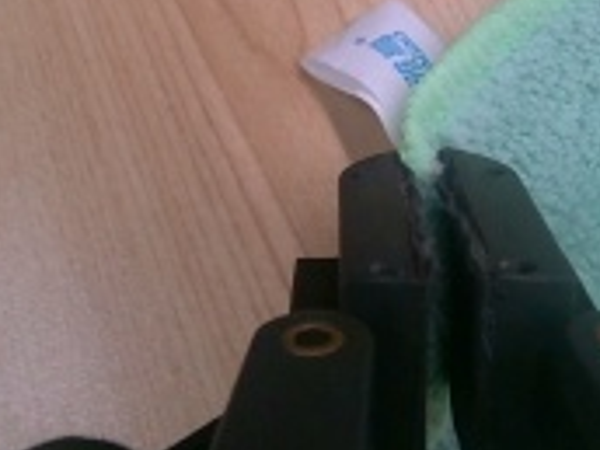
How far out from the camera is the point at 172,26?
0.14m

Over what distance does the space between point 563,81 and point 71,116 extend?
83 mm

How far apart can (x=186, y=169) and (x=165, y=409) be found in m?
0.04

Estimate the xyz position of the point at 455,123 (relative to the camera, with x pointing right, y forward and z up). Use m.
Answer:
(0.022, 0.105, 0.014)

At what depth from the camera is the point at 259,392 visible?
6.5 cm

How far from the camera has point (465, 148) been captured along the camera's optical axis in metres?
0.10

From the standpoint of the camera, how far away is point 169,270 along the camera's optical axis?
12.3cm

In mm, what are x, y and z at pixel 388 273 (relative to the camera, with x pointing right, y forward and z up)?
(9, 75, -5)

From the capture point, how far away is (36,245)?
0.419ft

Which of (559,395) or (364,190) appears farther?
(364,190)

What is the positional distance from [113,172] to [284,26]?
3.9 centimetres

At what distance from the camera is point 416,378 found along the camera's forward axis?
3.00 inches

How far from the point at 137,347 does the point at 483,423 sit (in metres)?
0.06

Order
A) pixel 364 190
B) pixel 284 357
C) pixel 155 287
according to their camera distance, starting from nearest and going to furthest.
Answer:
1. pixel 284 357
2. pixel 364 190
3. pixel 155 287

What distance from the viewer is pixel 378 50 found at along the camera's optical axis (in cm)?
12.2

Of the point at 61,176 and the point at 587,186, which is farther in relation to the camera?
the point at 61,176

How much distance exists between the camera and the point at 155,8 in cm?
13.8

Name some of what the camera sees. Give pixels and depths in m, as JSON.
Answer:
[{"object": "white tag", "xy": [378, 57], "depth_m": 0.117}]
